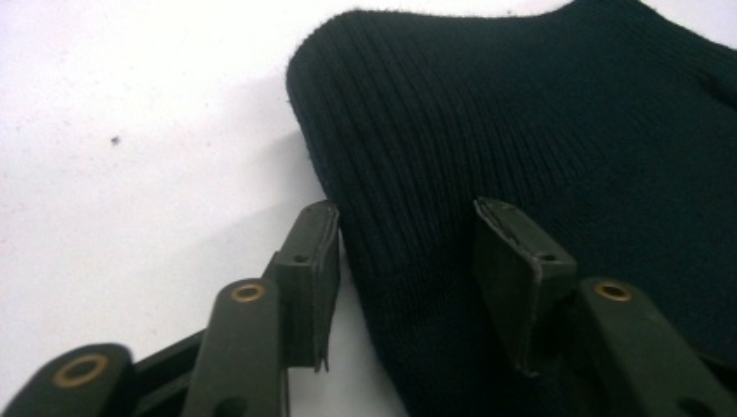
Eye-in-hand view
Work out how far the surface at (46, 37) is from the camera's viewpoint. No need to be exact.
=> about 14 cm
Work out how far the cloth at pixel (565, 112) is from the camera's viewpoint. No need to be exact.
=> about 12 cm
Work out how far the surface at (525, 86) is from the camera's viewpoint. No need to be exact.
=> about 12 cm
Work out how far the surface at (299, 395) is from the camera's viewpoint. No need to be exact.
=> about 9 cm
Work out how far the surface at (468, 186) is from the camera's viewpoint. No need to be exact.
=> about 10 cm
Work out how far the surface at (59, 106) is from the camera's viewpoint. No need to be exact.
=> about 13 cm
